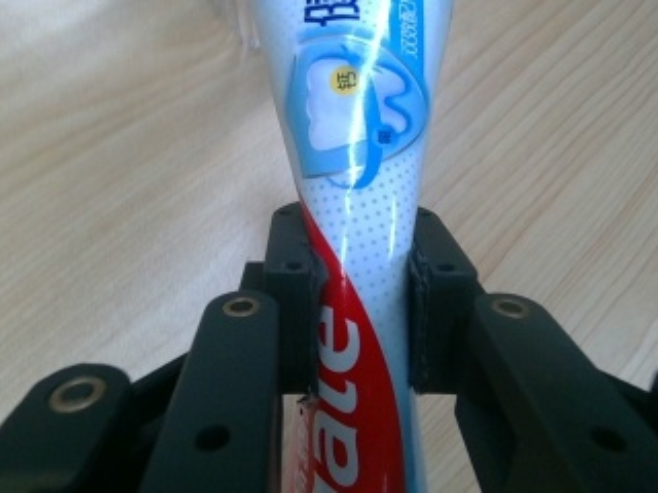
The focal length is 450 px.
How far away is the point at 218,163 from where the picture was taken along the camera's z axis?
7.65 inches

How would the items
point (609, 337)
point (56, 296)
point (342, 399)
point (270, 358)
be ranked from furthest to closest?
point (609, 337), point (56, 296), point (342, 399), point (270, 358)

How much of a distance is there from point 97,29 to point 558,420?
0.786ft

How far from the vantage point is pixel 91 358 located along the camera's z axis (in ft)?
0.547

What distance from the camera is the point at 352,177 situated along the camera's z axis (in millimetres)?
83

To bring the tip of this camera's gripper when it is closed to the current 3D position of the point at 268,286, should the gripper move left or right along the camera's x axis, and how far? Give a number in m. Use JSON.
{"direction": "left", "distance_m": 0.019}

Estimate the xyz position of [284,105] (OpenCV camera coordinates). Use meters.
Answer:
(-0.009, -0.027, 0.087)

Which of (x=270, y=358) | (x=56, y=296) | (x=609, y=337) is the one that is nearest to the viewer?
(x=270, y=358)

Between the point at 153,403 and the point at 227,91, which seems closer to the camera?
the point at 153,403

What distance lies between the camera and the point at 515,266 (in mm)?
196

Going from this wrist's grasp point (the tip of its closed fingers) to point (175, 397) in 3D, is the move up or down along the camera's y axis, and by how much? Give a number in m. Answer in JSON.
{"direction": "down", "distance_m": 0.017}

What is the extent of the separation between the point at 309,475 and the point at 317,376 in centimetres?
2.1

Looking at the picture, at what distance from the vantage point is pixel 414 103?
8.6cm

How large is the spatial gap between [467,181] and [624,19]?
0.142m

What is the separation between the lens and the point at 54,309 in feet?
0.558

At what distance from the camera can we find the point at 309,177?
0.278ft

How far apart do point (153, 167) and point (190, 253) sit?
42 millimetres

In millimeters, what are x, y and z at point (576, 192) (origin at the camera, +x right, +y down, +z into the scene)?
(116, -26, 210)

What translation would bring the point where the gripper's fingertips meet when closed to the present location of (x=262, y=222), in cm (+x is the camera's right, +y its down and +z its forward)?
(-3.7, -1.2, 7.7)

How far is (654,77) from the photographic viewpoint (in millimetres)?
236

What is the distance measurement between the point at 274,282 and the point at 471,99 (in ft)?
0.586

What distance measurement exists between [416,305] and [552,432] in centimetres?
3.5

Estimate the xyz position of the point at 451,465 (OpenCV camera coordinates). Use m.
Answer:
(0.046, 0.083, 0.169)

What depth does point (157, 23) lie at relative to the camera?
0.694ft

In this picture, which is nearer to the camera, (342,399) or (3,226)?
(342,399)

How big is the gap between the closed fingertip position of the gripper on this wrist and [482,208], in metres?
0.111

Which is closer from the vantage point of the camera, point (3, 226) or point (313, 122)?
point (313, 122)
